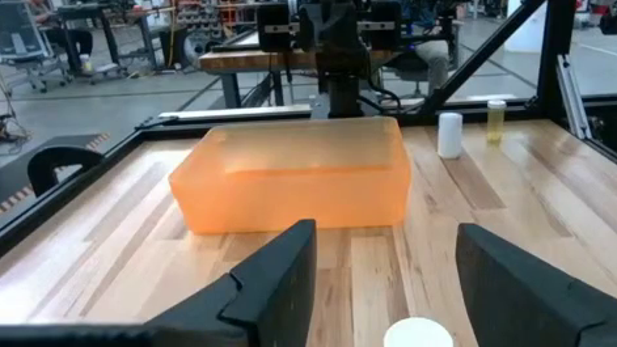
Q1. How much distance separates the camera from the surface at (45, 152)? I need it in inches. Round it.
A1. I'd say 25 inches.

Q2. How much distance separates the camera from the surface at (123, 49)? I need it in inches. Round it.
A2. I'd say 207 inches.

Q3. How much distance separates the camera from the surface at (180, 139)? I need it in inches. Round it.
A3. I'd say 31 inches.

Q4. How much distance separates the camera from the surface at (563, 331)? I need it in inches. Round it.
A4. I'd say 2 inches.

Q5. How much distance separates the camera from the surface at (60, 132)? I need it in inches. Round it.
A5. I'd say 139 inches.

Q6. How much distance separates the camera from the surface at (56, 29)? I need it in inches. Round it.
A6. I'd say 183 inches.

